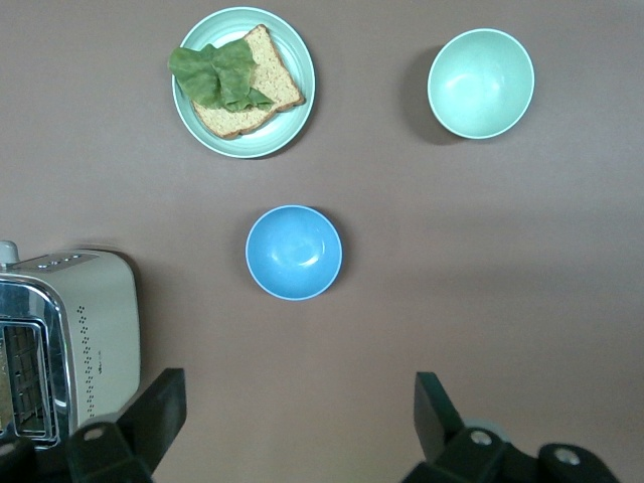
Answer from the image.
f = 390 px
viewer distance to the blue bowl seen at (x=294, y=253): 58.8 cm
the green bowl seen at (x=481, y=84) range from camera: 53.8 cm
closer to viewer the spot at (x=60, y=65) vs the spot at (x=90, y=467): The spot at (x=90, y=467)
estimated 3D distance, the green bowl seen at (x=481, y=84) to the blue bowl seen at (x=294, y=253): 35.7 cm
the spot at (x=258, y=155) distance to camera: 54.9 cm
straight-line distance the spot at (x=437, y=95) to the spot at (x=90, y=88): 50.2 cm
